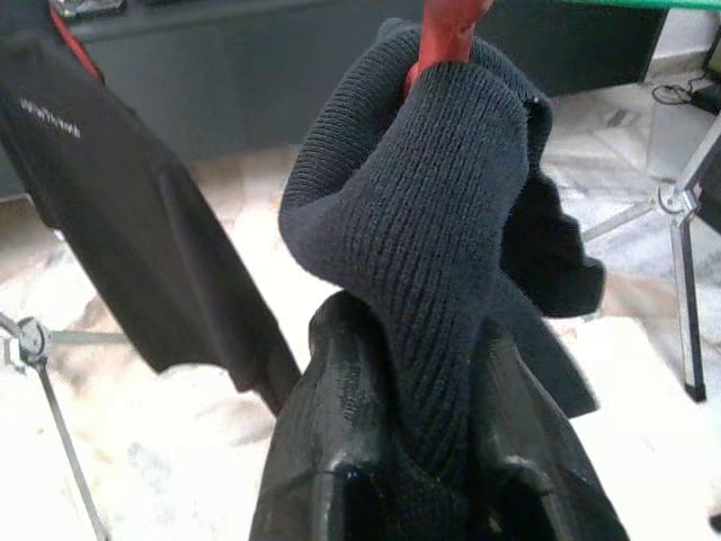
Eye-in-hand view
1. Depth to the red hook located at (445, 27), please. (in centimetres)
The camera is 7.4 centimetres from the red hook located at (445, 27).
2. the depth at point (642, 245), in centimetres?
Estimated at 117.0 centimetres.
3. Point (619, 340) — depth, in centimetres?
96.9 centimetres, roughly.
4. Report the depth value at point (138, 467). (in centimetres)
86.4 centimetres, roughly.
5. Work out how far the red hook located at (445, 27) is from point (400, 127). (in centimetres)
About 1.9 centimetres apart.
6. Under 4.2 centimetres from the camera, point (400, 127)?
No.
